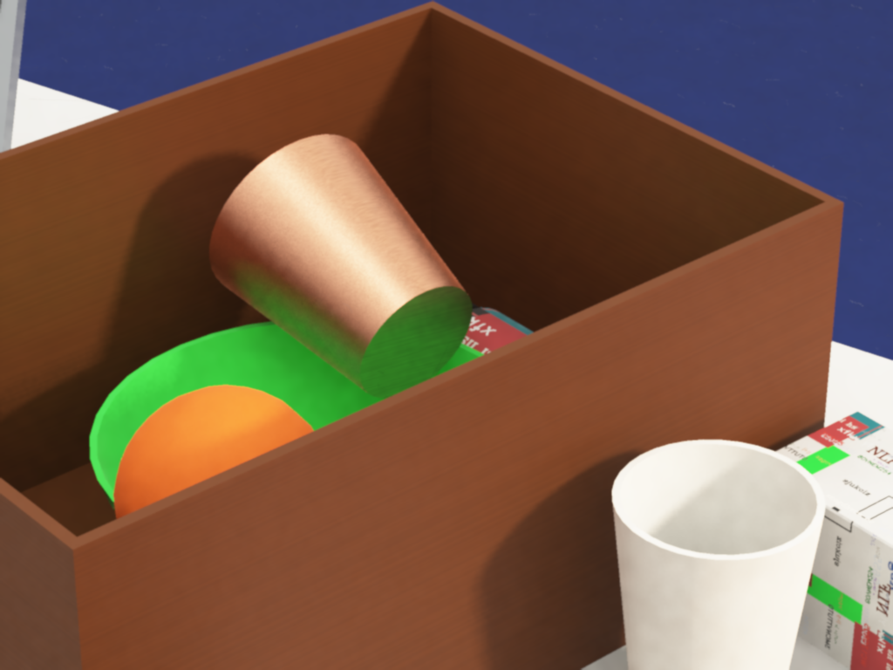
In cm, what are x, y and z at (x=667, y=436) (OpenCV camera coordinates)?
(8.9, 4.1, 115.3)

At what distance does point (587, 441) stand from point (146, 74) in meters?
2.129

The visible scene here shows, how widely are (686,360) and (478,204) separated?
0.240 metres

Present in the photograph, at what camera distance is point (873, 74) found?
3.195 meters

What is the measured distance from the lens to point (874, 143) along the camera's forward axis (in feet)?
10.007

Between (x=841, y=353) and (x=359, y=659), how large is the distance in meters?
0.403

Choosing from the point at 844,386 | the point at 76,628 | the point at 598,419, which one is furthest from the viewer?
the point at 844,386

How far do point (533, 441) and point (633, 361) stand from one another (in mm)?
55

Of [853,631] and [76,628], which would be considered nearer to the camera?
[76,628]

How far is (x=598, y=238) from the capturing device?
4.243ft

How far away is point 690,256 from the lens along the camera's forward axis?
4.094ft

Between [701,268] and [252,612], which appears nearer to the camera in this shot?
[252,612]

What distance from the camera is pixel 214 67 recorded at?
10.506 feet

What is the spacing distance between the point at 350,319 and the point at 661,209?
15.2 centimetres

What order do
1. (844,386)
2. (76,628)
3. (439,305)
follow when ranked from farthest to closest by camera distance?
(844,386), (439,305), (76,628)

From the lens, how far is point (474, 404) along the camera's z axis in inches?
41.92

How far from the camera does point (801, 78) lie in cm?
318.5

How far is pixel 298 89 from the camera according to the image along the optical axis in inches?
51.03

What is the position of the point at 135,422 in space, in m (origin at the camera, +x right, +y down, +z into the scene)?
(-0.135, 0.038, 1.235)

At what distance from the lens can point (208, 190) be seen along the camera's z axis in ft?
4.214

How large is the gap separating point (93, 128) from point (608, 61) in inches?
80.13

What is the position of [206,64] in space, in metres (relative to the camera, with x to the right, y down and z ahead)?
(-0.270, -0.305, 3.210)

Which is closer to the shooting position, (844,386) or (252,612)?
(252,612)
